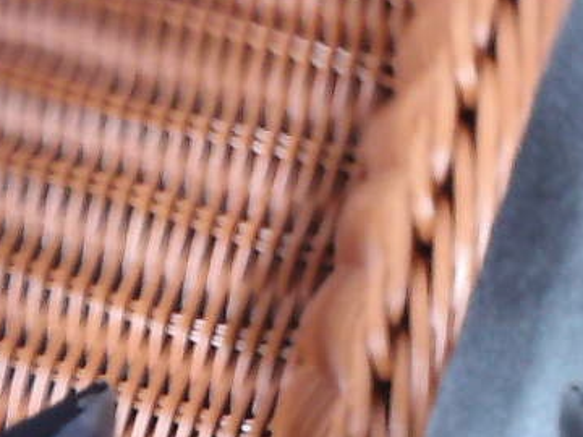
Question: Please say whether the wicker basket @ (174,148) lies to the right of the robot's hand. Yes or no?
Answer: no

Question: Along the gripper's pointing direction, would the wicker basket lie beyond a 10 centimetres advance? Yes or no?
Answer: no

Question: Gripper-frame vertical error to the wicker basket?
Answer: Looks like 3.5 centimetres up.

